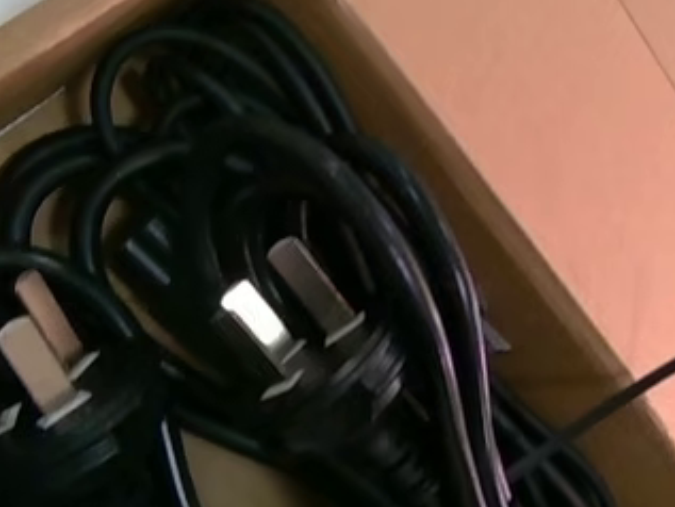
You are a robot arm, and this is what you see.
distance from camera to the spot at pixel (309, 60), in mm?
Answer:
186 mm
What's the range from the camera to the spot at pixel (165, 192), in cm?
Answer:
19.2 cm
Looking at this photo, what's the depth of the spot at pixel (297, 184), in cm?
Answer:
16.4 cm
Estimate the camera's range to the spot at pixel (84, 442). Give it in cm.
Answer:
15.4 cm
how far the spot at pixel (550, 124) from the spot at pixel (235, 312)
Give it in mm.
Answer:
114 mm
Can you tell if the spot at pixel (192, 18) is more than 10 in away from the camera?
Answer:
no
